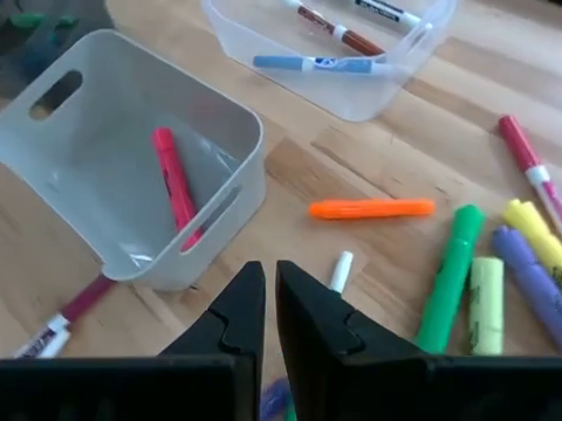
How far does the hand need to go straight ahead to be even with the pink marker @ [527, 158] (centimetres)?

Estimated 17.2 cm.

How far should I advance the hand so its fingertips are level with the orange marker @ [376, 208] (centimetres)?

16.7 cm from the fingertips.

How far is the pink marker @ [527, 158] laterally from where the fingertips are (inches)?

Just about 7.8 in right.

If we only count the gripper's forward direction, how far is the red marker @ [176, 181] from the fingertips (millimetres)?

About 207 mm along the axis.

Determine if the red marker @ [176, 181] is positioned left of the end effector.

Yes

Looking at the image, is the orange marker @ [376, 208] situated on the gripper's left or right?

From what I can see, right.

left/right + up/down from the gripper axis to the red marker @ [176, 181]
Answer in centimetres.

Go 6.1 cm left and 3.2 cm down.

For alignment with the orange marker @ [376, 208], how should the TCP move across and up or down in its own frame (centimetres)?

Move 9.1 cm right and 4.1 cm down.

